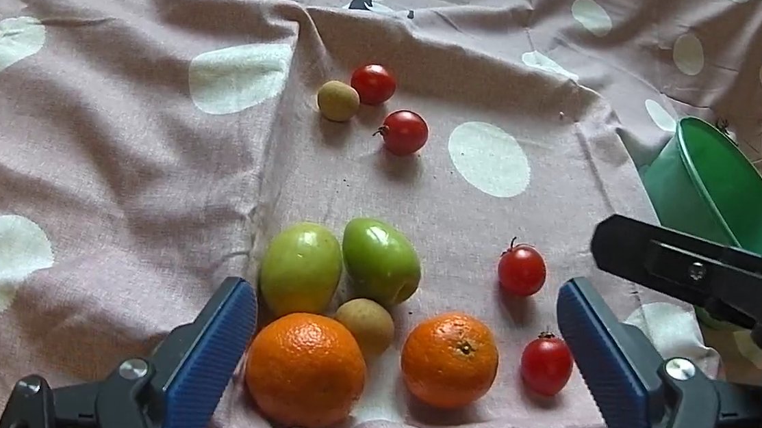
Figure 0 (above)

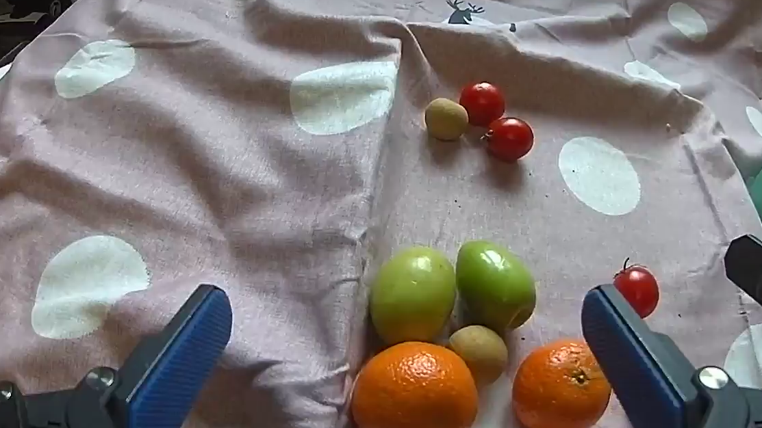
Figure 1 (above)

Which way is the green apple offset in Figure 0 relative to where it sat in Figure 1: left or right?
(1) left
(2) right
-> (1)
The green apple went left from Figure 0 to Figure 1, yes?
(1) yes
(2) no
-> (2)
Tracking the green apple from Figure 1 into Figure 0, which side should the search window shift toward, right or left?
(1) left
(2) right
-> (1)
